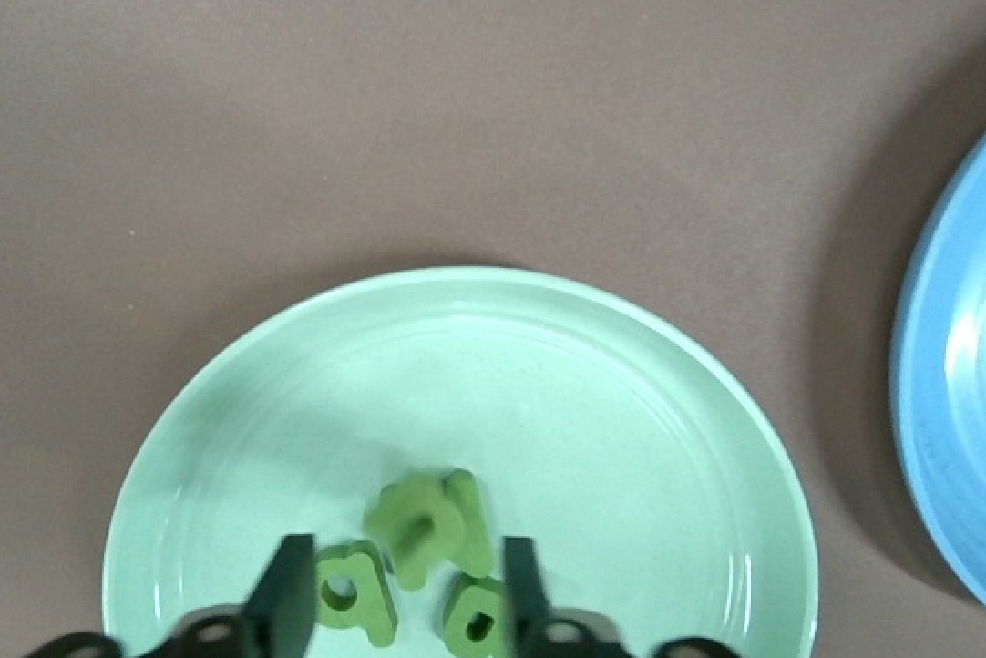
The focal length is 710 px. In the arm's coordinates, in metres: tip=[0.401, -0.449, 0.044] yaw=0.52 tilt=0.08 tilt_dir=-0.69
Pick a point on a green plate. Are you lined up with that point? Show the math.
Green plate: pixel (613, 443)
Spot straight below the gripper: (410, 534)
Error right in the picture ≈ 0.059 m
Error up in the picture ≈ 0.023 m
Picture right, in the arm's axes = (cos(yaw), sin(yaw)) = (cos(0.52), sin(0.52)) = (0.868, 0.497)
Picture up, in the arm's axes = (-sin(yaw), cos(yaw)) = (-0.497, 0.868)
Move = error right × picture right + error up × picture up = 0.059 × (0.868, 0.497) + 0.023 × (-0.497, 0.868) = (0.040, 0.049) m
Goal = tip + move = (0.401, -0.449) + (0.040, 0.049) = (0.441, -0.400) m
Length of the move = √(0.040² + 0.049²) = 0.063 m
Lined up (within 0.02 m)? 0.063 ≥ 0.02, so no
